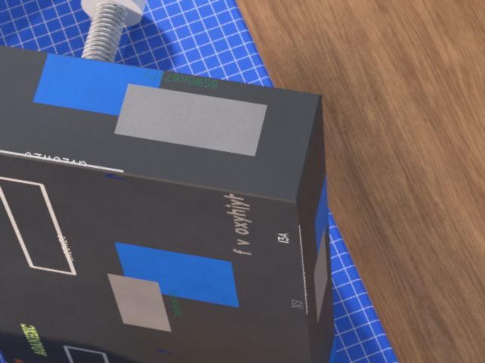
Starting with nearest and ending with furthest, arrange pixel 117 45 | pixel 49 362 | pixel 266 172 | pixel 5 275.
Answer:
pixel 266 172 → pixel 5 275 → pixel 49 362 → pixel 117 45

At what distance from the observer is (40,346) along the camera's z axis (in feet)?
2.980

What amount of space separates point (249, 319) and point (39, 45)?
12.95 inches

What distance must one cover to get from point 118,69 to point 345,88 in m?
1.177

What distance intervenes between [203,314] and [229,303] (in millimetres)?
23

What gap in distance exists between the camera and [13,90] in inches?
28.56

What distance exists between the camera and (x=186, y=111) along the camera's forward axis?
0.715 m

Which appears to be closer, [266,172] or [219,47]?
[266,172]

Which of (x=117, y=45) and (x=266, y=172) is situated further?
(x=117, y=45)

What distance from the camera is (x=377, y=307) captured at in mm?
1771

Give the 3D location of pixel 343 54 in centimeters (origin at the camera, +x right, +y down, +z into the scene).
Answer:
(11.0, -13.8, 191.1)

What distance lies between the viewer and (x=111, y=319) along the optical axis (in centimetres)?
85.1

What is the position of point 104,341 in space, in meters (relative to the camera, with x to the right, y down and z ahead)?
(-0.069, 0.080, 0.881)

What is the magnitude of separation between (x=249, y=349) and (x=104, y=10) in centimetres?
29.0

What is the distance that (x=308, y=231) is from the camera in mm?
745

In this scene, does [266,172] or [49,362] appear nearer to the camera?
[266,172]

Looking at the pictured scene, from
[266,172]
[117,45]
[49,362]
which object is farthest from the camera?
[117,45]

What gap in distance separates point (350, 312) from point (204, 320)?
0.175 m

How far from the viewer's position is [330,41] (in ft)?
6.299

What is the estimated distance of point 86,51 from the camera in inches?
41.01

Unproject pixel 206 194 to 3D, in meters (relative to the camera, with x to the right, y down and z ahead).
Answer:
(-0.014, 0.005, 0.704)

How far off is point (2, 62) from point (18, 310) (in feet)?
0.582

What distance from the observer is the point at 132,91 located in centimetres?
72.1
